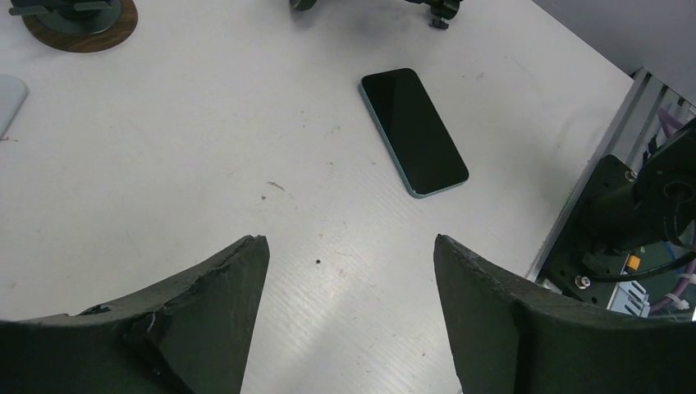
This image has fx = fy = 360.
Operator: Would the spot at pixel 153,117 be more than 10 cm from the camera in this shot? Yes or no?
Robot: yes
Operator: Would the spot at pixel 430,226 be more than 61 cm from the camera in this shot? Yes or no?
Robot: no
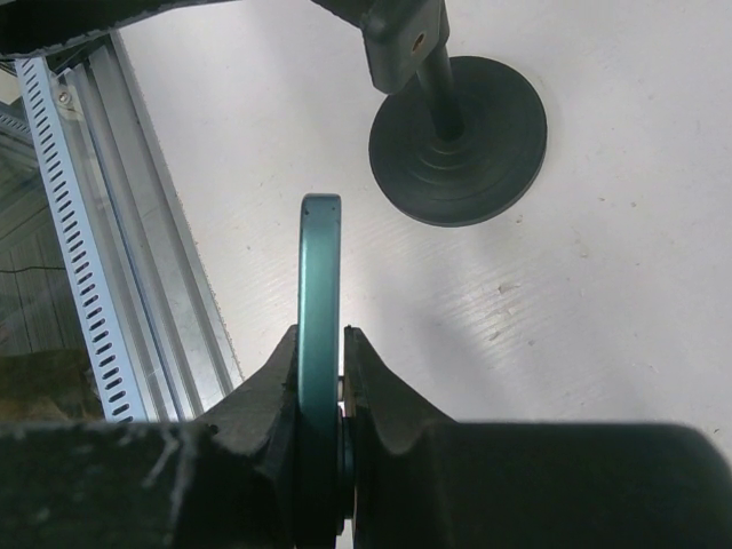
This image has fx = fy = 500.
Operator: Would the spot at pixel 281,267 be more than 20 cm from the camera in this shot? Yes or no?
Robot: yes
Operator: Would the spot at pixel 455,389 be more than 40 cm from the camera in this shot? Yes or no?
Robot: no
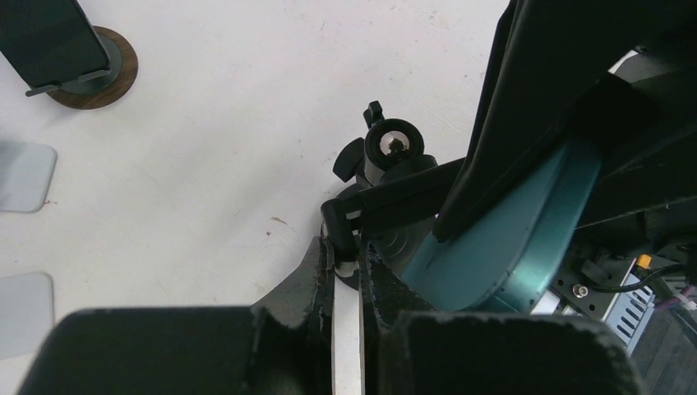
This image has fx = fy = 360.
Operator: Would the spot at pixel 445,257 be more than 24 cm from the camera in this shot? Yes or no?
Robot: no
Operator: Would the spot at pixel 296,253 be more than 82 cm from the camera in this shot? Yes or no?
Robot: no
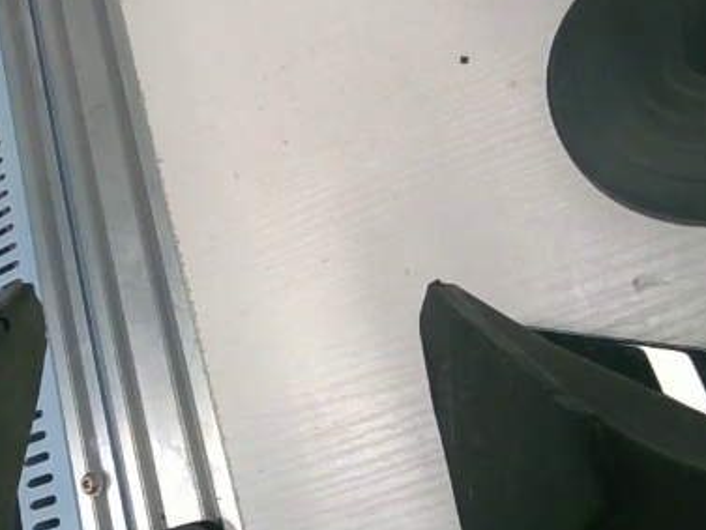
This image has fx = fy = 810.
Operator: Would the spot at pixel 175,268 be more than 80 cm from the camera in this shot? Yes or no?
Robot: no
Operator: Would the spot at pixel 476,45 be more than 20 cm from the camera in this shot? Yes or no?
Robot: yes
